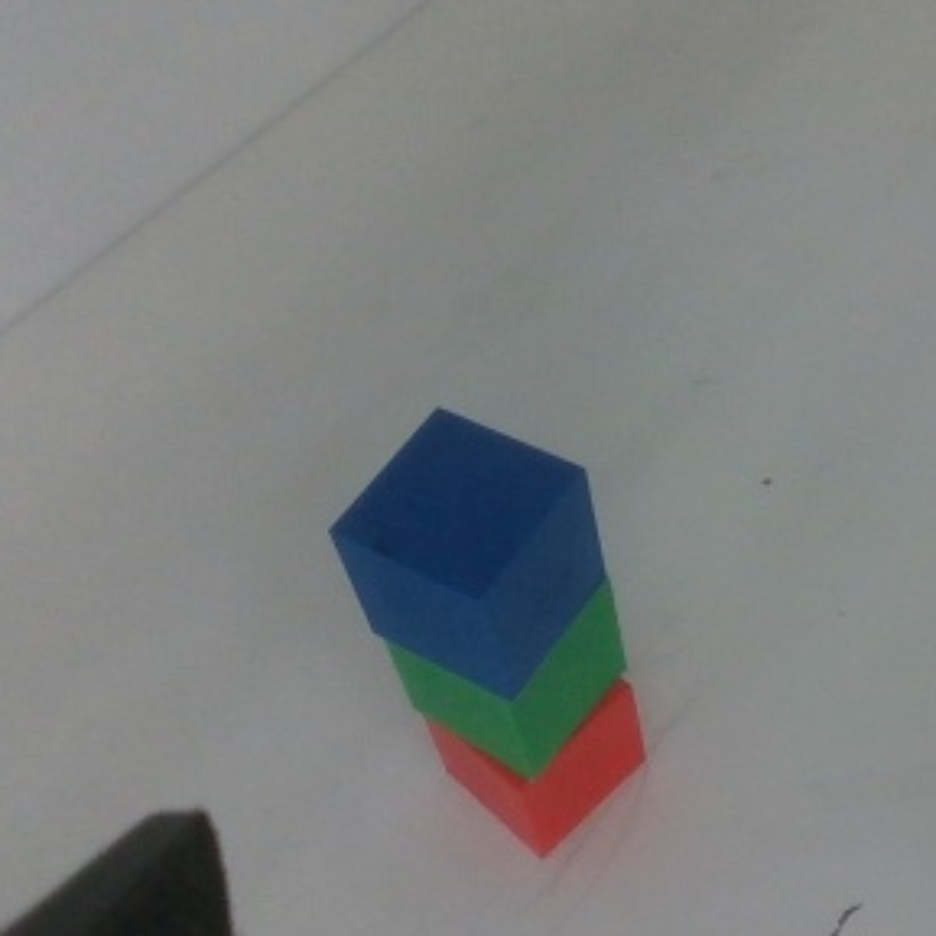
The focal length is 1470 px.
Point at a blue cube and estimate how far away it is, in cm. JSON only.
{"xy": [466, 541], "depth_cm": 37.8}
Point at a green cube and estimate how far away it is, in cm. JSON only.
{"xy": [524, 726], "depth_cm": 42.4}
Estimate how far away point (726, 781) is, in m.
0.511
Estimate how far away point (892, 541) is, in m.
0.567
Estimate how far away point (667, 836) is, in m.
0.500
